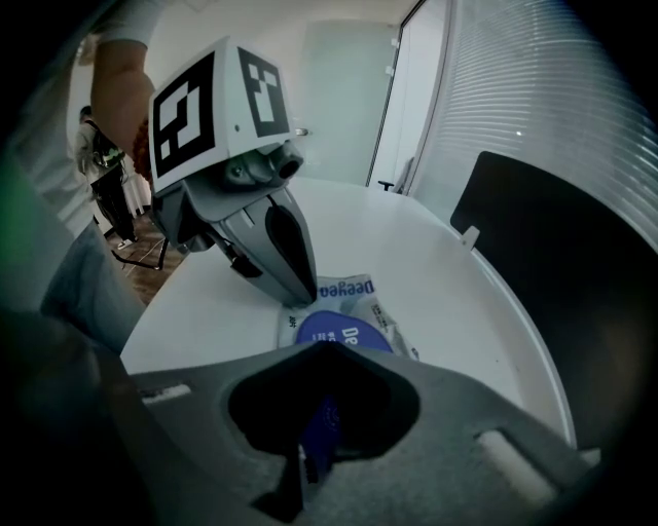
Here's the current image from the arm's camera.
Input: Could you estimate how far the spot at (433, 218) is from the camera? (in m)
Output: 0.449 m
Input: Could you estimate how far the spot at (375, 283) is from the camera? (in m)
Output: 0.194 m
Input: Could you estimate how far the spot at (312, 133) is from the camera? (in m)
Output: 1.194 m
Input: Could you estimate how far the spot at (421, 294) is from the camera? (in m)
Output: 0.188 m
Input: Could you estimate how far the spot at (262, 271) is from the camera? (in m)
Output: 0.101 m
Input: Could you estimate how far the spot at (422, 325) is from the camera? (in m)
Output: 0.153 m
